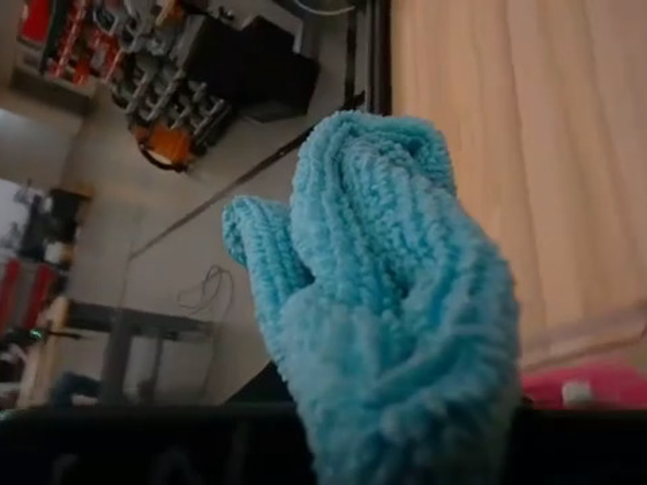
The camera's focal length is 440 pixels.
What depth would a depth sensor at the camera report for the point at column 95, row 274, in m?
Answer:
3.88 meters.
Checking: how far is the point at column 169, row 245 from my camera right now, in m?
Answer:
3.49 meters.
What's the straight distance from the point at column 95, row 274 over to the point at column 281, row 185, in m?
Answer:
2.42 meters.
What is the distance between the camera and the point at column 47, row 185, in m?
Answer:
3.98 meters.
